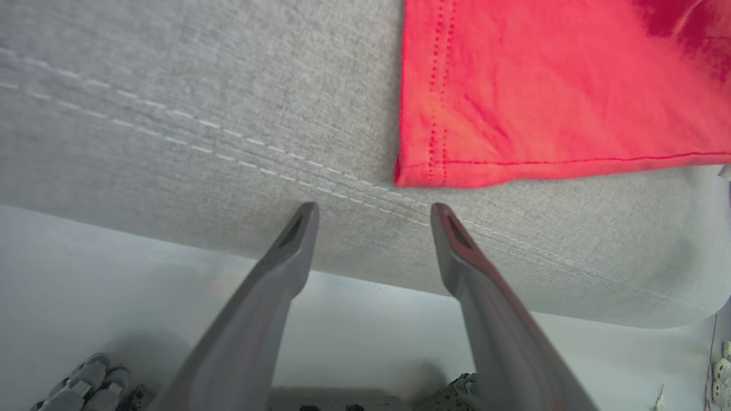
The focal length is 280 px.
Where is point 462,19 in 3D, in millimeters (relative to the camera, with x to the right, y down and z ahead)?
(35, -65, 101)

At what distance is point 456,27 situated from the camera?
10.1 centimetres

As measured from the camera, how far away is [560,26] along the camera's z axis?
12.5cm

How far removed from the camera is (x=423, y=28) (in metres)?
0.10

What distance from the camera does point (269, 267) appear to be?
76 mm

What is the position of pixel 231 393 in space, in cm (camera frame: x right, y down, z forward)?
(-2.7, 3.9, 5.3)

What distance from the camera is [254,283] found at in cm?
7.1

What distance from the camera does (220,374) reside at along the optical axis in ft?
0.18

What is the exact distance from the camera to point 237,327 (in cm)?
6.2

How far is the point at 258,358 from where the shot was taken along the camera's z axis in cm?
6.2

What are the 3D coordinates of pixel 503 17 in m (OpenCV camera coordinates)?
(0.056, -0.073, 0.113)

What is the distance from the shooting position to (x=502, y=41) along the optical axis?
0.372 feet
